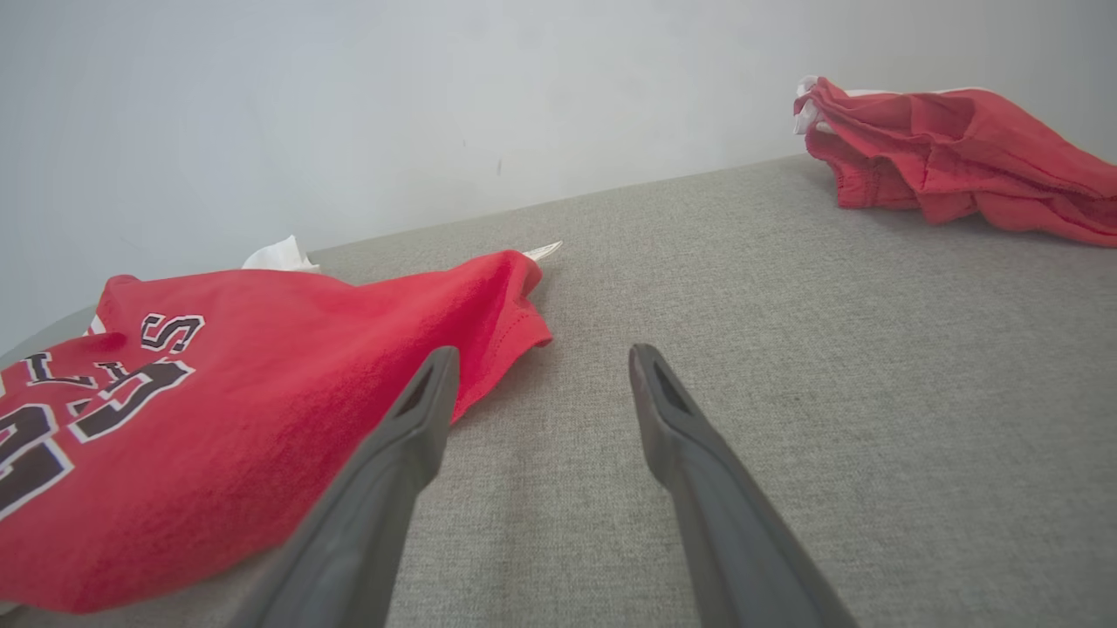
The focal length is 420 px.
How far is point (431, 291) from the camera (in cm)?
20.4
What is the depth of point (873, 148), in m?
0.226
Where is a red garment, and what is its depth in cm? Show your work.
Pixel: (948, 153)
Edge pixels: (949, 220), (967, 89)
Span in pixels = √((967 − 949)² + (220 − 89)²) = 132 px
Real span ≈ 6.0 cm
Depth = focal length × real span / span in pixels = 420 × 6.0 / 132 = 19.1 cm
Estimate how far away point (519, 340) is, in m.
0.179
